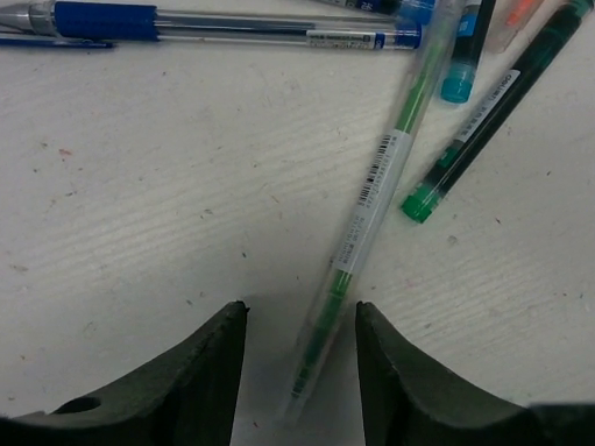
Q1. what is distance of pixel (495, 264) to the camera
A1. 15.2 centimeters.

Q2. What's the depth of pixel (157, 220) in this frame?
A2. 15.2 centimeters.

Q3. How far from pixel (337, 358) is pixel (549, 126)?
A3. 10.8 centimeters.

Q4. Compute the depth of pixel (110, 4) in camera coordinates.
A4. 15.2 centimeters.

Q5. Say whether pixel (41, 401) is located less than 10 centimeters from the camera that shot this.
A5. Nope.

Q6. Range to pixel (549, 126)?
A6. 15.1 centimeters.

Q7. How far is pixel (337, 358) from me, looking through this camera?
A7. 15.3 centimeters.

